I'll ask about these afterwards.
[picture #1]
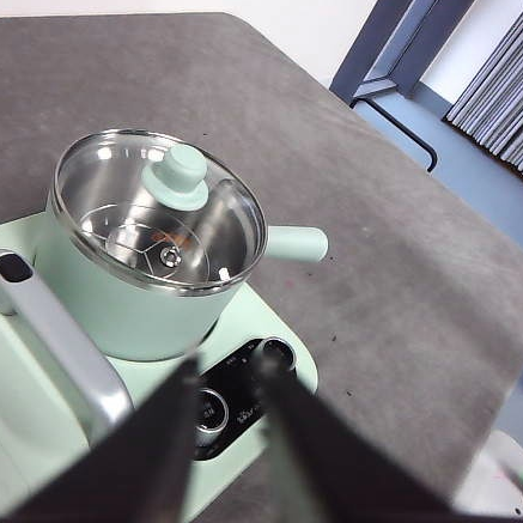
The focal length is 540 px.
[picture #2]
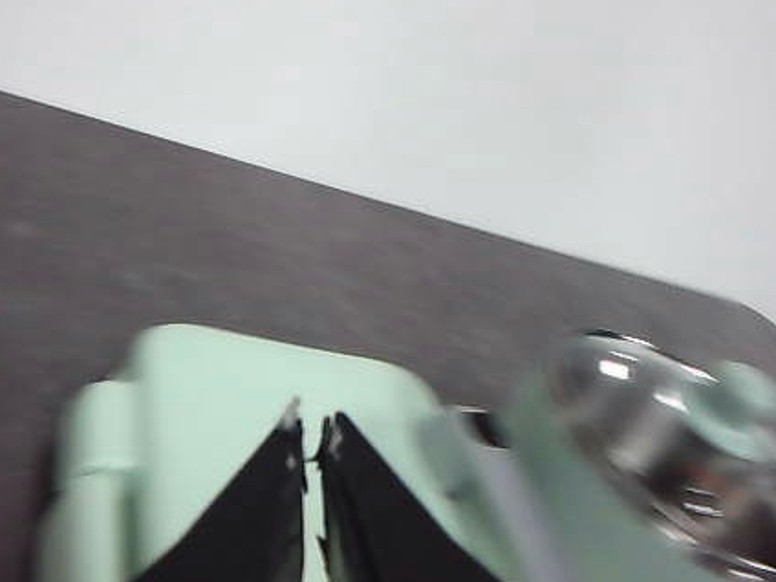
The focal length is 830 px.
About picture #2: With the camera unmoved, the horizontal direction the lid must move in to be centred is left.
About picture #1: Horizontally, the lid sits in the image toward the left.
